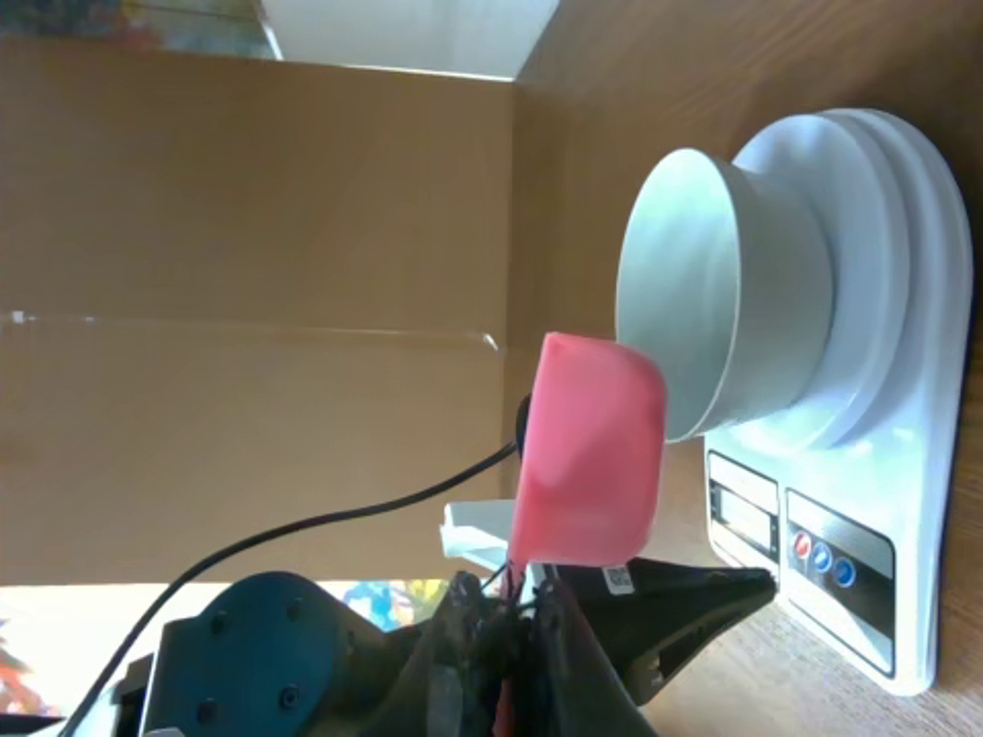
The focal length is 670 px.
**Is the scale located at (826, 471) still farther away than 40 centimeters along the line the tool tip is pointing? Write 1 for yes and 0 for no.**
0

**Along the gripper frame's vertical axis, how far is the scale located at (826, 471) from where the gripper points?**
8.0 centimeters down

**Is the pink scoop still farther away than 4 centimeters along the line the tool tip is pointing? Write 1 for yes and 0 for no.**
0

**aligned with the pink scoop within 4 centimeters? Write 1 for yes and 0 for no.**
1

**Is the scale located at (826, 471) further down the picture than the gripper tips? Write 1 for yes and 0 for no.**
0

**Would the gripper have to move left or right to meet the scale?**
right

